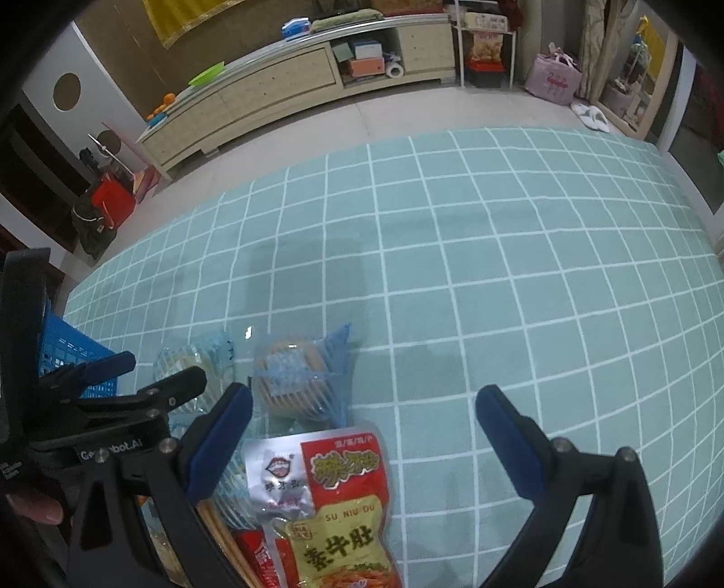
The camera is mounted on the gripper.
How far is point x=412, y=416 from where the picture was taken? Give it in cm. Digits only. 15.8
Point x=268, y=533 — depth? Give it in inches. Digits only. 4.3
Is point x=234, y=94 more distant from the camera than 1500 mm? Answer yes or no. no
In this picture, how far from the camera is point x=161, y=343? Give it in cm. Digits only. 22.4
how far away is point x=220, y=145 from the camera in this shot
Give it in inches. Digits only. 46.8
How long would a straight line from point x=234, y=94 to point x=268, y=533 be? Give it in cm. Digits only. 148.9
